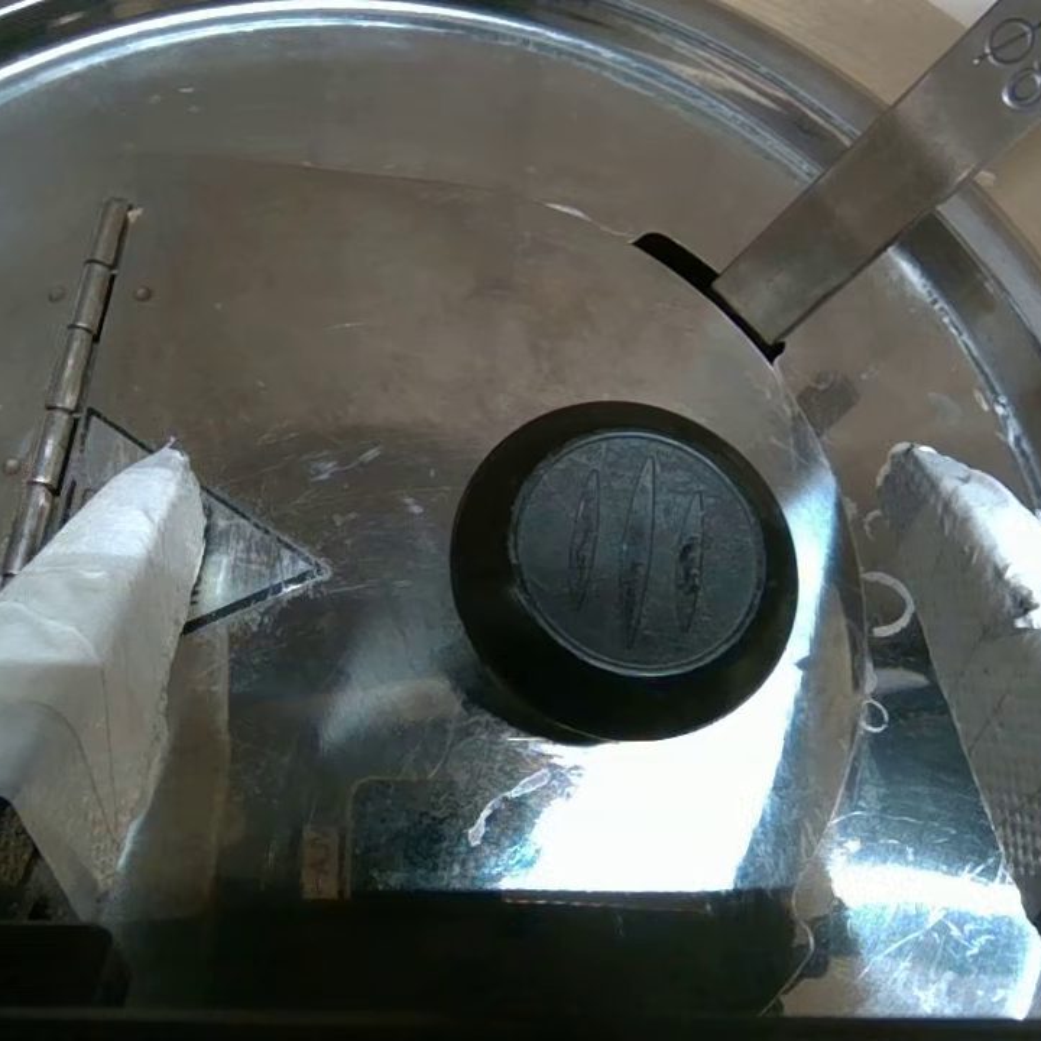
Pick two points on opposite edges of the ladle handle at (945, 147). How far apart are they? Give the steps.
Real span ≈ 1.5 cm
Endpoints: (901, 97), (971, 176)
Span in the image = √((971 − 901)² + (176 − 97)²) = 106 px
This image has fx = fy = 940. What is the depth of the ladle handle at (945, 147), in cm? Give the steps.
Distance = focal length × real span / span in the image = 940 × 1.5 / 106 = 13.3 cm
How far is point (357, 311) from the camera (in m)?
0.114
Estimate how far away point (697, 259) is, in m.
0.153
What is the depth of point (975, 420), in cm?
15.1
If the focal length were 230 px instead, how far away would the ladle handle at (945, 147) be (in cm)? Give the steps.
Distance = focal length × real span / span in the image = 230 × 1.5 / 106 = 3.3 cm
